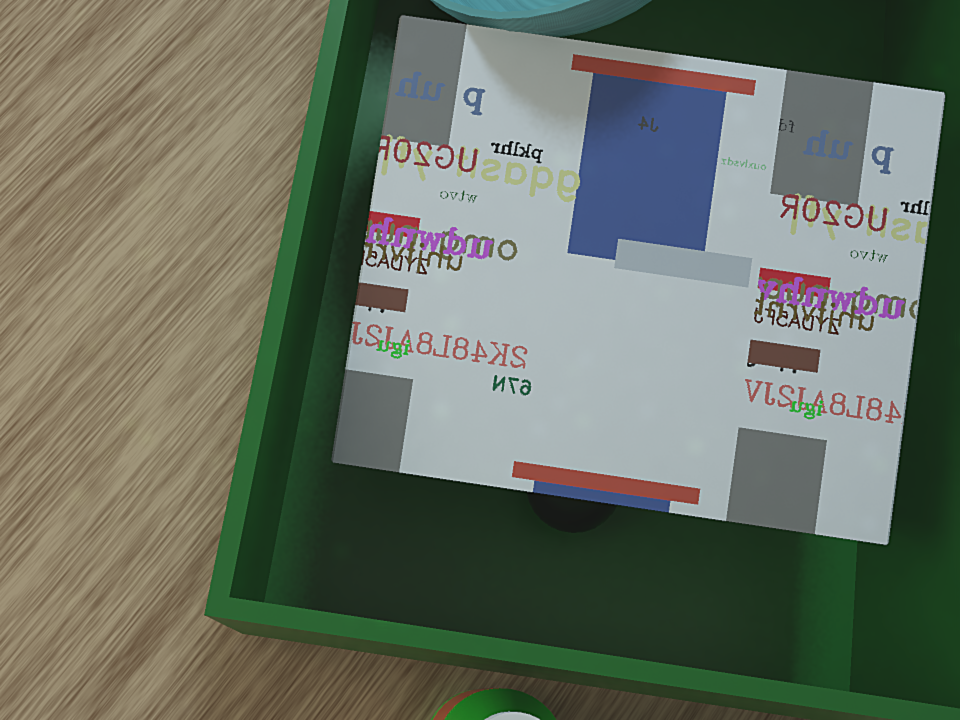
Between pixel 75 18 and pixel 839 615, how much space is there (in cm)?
43.6

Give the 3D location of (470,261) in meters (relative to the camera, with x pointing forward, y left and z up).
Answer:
(0.421, 0.003, 0.035)

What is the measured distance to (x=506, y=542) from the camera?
50.2 cm

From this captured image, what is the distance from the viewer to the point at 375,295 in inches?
16.57

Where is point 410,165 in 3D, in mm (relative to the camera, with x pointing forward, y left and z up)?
(424, 25, 69)

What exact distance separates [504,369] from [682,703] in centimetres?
17.5

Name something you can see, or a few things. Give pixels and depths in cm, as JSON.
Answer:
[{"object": "box", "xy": [641, 279], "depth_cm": 42.1}]

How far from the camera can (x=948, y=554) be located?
43.0 cm

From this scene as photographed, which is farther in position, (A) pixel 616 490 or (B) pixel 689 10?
(B) pixel 689 10

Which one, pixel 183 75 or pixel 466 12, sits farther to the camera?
pixel 183 75

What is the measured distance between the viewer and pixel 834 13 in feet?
1.928

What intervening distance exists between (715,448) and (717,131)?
113 millimetres

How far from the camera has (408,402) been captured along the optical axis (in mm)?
419

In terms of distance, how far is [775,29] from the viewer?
1.910 ft

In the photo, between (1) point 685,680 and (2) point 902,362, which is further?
(2) point 902,362

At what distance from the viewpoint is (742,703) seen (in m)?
0.433

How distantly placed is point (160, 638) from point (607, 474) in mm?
200

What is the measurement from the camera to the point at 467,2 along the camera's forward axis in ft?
1.516
